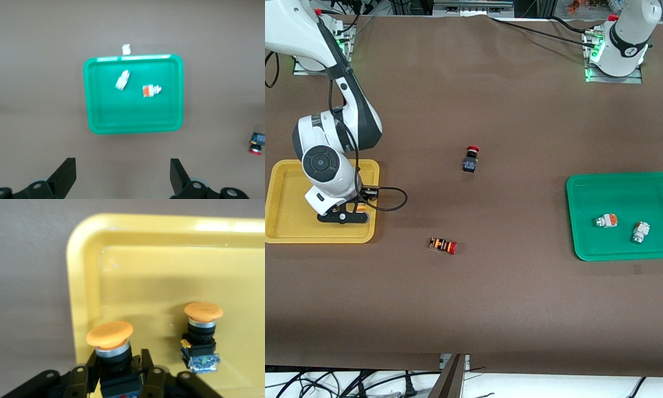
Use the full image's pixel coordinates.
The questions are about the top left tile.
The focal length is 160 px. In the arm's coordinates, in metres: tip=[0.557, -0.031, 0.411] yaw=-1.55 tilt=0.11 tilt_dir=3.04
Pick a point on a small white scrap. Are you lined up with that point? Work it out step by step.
Small white scrap: at (126, 49)
Where the gripper would land: (132, 96)
Offset right in the image ≈ -0.016 m
Offset up in the image ≈ 0.158 m
Image right, in the arm's axes = (cos(yaw), sin(yaw)) = (cos(-1.55), sin(-1.55)) = (0.021, -1.000)
Image up, in the arm's axes = (-sin(yaw), cos(yaw)) = (1.000, 0.021)
Move = offset right · image right + offset up · image up = -0.016 · (0.021, -1.000) + 0.158 · (1.000, 0.021) = (0.158, 0.019) m
Goal = tip + move = (0.557, -0.031) + (0.158, 0.019) = (0.715, -0.012) m
Length of the move = √(0.158² + 0.019²) = 0.159 m
Lined up (within 0.02 m)? 0.159 ≥ 0.02, so no
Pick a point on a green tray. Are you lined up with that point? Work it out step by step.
Green tray: at (132, 129)
Where the gripper would land: (132, 96)
Offset right in the image ≈ 0.000 m
Offset up in the image ≈ -0.115 m
Image right, in the arm's axes = (cos(yaw), sin(yaw)) = (cos(-1.55), sin(-1.55)) = (0.021, -1.000)
Image up, in the arm's axes = (-sin(yaw), cos(yaw)) = (1.000, 0.021)
Move = offset right · image right + offset up · image up = 0.000 · (0.021, -1.000) + (-0.115) · (1.000, 0.021) = (-0.115, -0.002) m
Goal = tip + move = (0.557, -0.031) + (-0.115, -0.002) = (0.442, -0.033) m
Length of the move = √((-0.115)² + (-0.002)²) = 0.115 m
Lined up (within 0.02 m)? 0.115 ≥ 0.02, so no
